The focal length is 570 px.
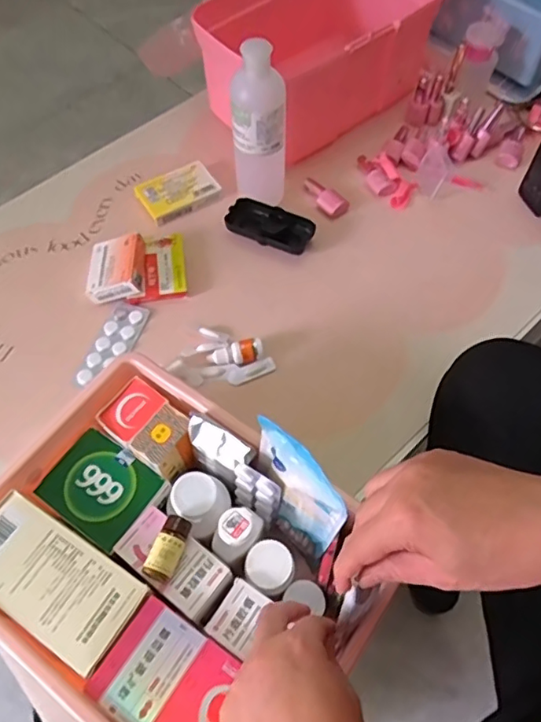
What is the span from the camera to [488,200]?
0.75 m

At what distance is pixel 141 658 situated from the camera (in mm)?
402

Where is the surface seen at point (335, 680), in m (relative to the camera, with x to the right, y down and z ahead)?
(0.038, 0.187, 0.332)

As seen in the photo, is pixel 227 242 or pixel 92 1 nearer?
pixel 227 242

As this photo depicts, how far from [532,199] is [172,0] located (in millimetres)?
1429

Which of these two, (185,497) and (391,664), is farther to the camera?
(391,664)

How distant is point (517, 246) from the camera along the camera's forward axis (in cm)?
71.2

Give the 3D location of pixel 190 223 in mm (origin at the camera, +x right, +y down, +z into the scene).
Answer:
(-103, -177, 733)

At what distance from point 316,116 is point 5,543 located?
0.72 meters

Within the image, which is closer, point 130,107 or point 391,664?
point 391,664

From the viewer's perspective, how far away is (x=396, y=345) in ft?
2.14

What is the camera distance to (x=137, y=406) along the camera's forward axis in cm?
50.9

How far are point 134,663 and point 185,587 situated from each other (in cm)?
6.2

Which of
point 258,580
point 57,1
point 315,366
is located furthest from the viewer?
point 57,1

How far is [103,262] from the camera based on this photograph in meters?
0.68

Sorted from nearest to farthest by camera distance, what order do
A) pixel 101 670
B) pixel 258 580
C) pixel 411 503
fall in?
pixel 411 503
pixel 101 670
pixel 258 580

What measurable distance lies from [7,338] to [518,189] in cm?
68.3

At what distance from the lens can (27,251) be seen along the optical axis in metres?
0.73

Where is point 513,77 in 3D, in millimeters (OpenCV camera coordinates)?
(361, -420, 841)

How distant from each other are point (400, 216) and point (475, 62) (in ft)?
0.85

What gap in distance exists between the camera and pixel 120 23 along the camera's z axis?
1582 mm

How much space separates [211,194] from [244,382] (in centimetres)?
27.6

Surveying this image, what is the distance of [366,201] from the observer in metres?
0.76
